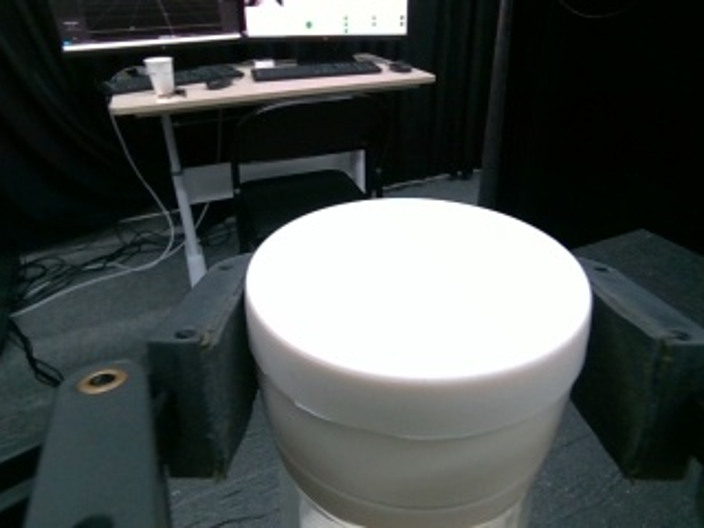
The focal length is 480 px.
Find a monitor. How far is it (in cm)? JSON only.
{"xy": [119, 25], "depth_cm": 150.1}
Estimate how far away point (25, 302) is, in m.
1.754
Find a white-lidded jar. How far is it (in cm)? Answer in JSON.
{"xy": [419, 300], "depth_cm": 6.2}
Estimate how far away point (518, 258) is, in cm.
7.0
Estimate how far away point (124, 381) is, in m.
0.065
